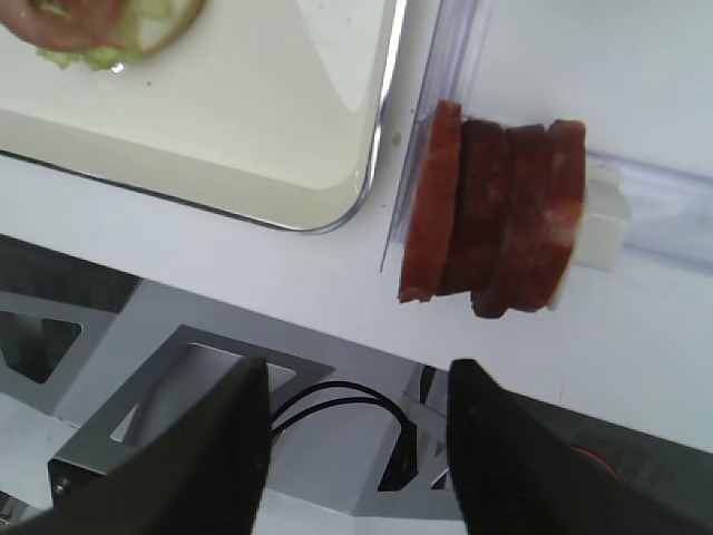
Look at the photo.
length of the meat patty at (435, 205): 6.1 centimetres
the meat patty at (435, 205) width: 1.1 centimetres
